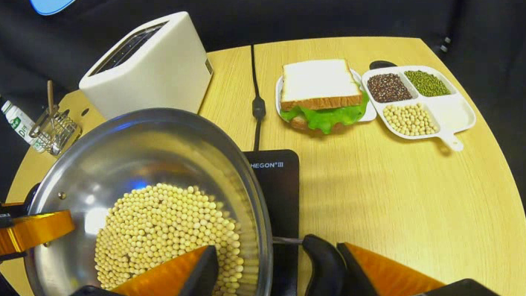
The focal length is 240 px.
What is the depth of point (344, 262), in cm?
12.0
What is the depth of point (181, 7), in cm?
52.0
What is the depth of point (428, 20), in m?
0.551
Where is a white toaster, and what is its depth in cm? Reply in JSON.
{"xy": [152, 74], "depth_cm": 26.0}
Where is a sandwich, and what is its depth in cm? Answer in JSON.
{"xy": [324, 100], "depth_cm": 28.4}
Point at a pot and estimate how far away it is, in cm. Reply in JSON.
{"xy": [155, 146], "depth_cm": 21.6}
